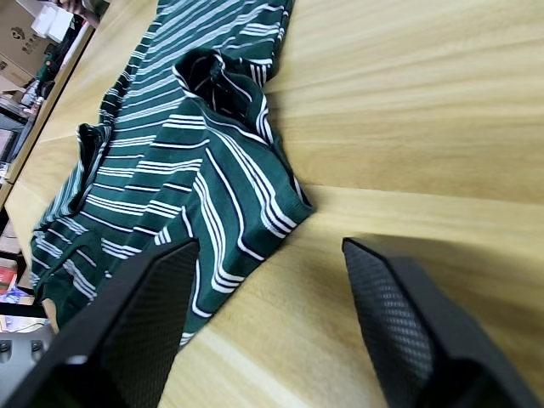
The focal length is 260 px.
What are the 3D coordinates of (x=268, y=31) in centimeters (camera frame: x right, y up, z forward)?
(-0.3, 13.5, 18.4)

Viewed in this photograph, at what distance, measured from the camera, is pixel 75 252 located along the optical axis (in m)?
0.271

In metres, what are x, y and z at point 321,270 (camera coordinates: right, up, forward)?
(0.021, -0.022, 0.112)

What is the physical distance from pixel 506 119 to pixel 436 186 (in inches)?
1.17

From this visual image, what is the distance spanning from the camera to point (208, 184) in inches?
6.40

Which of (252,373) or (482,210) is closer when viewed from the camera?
(482,210)

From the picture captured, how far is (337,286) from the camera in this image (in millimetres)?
106

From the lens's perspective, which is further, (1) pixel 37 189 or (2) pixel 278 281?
(1) pixel 37 189

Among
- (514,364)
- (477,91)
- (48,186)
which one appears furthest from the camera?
(48,186)

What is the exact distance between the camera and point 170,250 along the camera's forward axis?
3.23 inches

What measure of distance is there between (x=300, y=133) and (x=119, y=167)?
243 millimetres

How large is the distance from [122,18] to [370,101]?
2.380ft

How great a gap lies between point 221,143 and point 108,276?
16.3cm

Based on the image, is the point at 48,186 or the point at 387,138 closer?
the point at 387,138

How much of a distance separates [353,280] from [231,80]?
0.138 meters

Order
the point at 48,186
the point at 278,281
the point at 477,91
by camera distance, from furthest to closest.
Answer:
1. the point at 48,186
2. the point at 278,281
3. the point at 477,91

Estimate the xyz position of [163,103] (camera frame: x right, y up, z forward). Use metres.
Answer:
(-0.116, 0.126, 0.276)

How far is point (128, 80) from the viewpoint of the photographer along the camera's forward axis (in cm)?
37.3

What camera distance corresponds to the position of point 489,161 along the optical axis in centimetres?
8.5

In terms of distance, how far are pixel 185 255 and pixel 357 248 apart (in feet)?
0.197

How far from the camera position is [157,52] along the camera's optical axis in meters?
0.340

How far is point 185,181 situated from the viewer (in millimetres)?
191

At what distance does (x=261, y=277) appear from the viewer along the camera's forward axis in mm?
132
